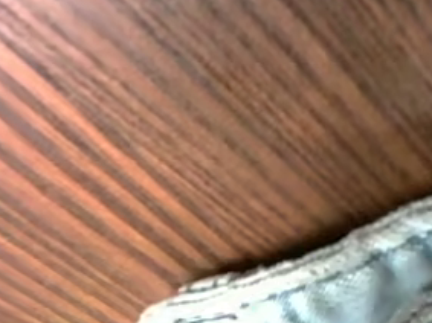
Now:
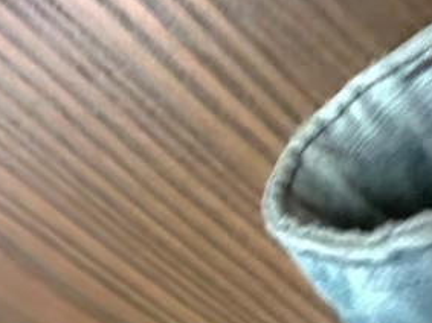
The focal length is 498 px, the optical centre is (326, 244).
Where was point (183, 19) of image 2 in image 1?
[46, 131]
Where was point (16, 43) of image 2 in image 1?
out of view
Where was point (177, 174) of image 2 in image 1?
[46, 275]
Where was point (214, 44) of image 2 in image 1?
[94, 167]
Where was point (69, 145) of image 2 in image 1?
out of view
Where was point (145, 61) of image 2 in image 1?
out of view
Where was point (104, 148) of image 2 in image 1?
out of view
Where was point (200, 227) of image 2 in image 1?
out of view
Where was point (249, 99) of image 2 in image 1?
[145, 227]
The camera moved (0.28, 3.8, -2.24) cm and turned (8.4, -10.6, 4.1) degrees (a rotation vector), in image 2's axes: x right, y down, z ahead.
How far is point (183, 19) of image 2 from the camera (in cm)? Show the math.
Match in image 1: (46, 131)
Lens distortion: small
Without the rotation = (46, 131) rotated by (-8.4, 10.6, -4.1) degrees = (157, 227)
Parallax in y = 227 − 19 = 208 px
Pixels from centre = 227 − 244 = -17 px
Depth = (focal length × move down − pixels from centre × move ahead) / parallax = (498 × 3.8 − (-17) × (-2.24)) / 208 = (1892.4 − 38.08) / 208 = 1854.32 / 208 = 8.9 cm
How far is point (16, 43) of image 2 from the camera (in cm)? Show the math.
Match in image 1: out of view, so can't triangulate
Depth ≈ 10.0 cm
